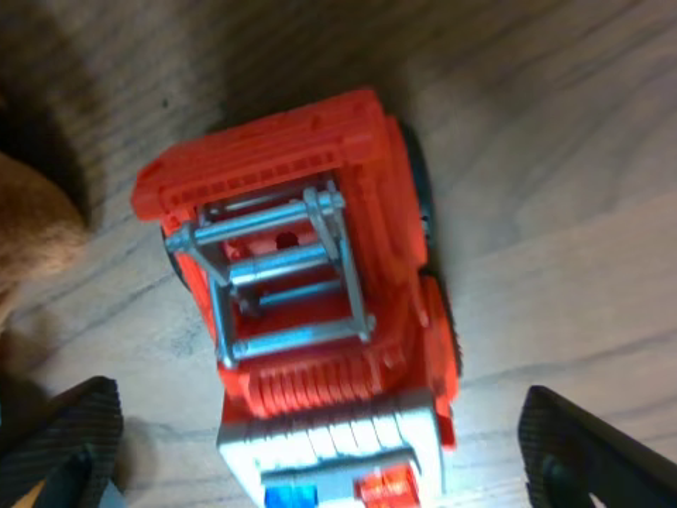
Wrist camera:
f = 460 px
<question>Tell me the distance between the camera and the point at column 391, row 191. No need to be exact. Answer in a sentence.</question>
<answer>I'd say 3 inches.</answer>
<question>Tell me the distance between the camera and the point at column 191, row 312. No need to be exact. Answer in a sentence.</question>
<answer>I'd say 6 inches.</answer>
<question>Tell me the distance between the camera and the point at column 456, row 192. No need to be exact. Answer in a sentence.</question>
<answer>I'd say 5 inches.</answer>
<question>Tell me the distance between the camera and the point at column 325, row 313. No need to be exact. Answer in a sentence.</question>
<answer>I'd say 3 inches.</answer>
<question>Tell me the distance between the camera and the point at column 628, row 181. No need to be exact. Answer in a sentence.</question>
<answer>I'd say 5 inches.</answer>
